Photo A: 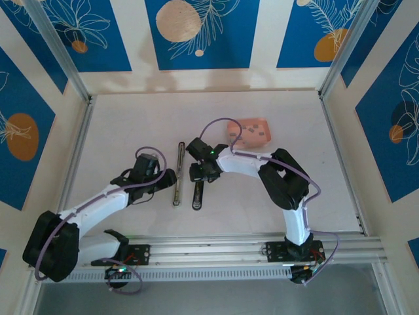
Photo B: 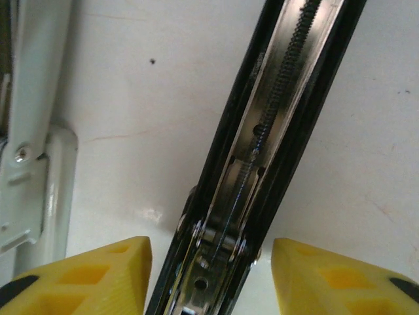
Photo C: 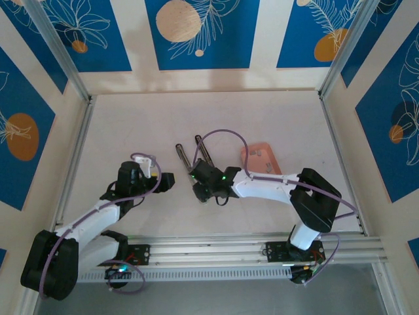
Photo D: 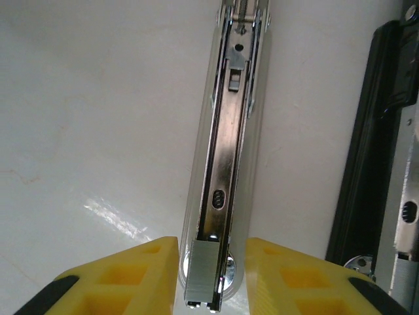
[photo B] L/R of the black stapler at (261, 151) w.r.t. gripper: Right
